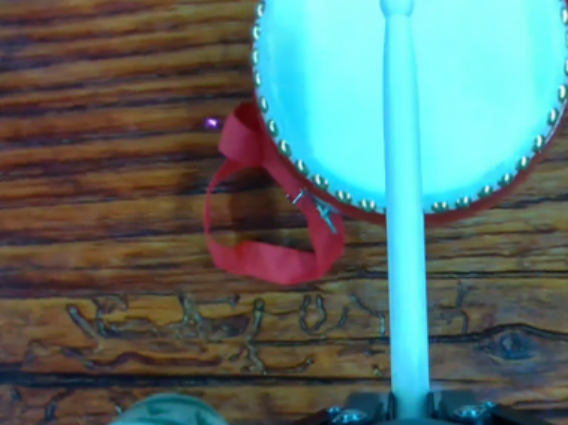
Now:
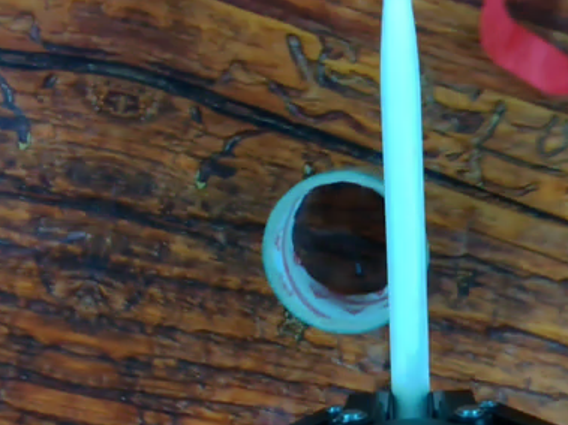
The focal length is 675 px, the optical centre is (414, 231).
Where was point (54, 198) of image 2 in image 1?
out of view
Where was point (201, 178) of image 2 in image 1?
out of view
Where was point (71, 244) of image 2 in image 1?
out of view
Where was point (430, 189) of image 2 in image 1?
[224, 391]
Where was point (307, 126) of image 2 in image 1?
[106, 374]
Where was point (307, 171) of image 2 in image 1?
[118, 410]
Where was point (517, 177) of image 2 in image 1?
[294, 356]
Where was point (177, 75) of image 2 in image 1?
out of view
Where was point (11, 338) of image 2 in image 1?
out of view
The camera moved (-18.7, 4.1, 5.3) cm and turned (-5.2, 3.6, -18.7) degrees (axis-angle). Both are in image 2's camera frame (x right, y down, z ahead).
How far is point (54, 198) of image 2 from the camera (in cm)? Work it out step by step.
In image 1: out of view, so can't triangulate
Estimated depth ≈ 39.7 cm
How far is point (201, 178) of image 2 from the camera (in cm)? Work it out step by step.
In image 1: out of view, so can't triangulate
Estimated depth ≈ 39.7 cm
